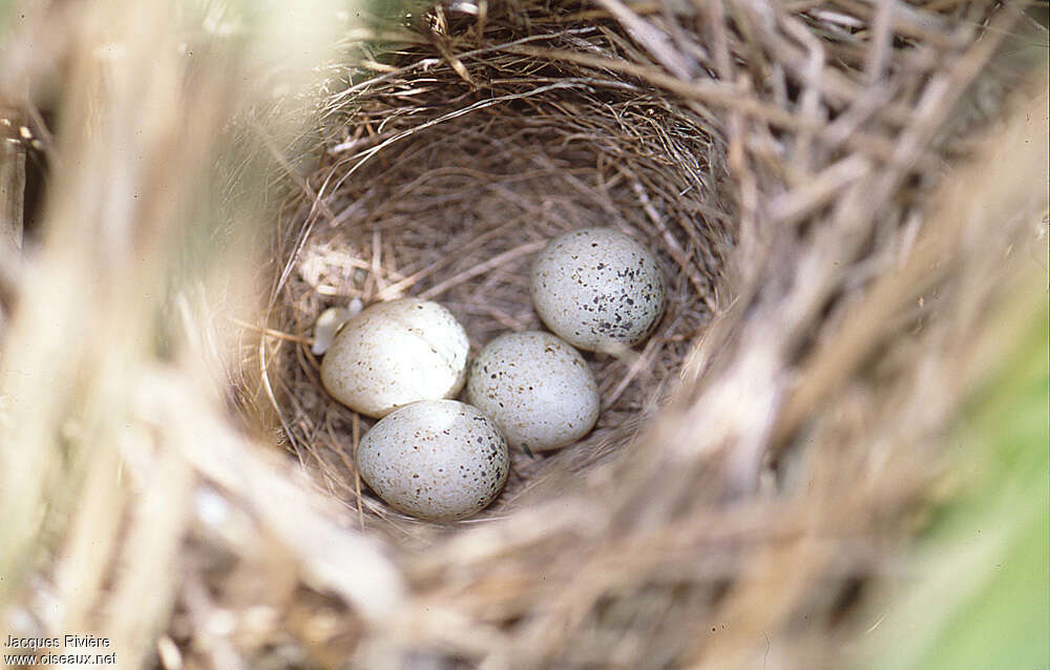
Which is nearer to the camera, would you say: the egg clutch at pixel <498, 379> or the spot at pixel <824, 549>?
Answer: the spot at pixel <824, 549>
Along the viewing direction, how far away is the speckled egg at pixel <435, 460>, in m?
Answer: approx. 0.112 m
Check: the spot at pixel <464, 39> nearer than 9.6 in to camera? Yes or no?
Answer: yes
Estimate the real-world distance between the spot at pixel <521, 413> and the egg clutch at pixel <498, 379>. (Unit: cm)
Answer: approx. 0.5 cm
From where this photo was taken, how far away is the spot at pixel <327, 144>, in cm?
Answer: approx. 11.9 cm
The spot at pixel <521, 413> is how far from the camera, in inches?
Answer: approx. 4.7 in
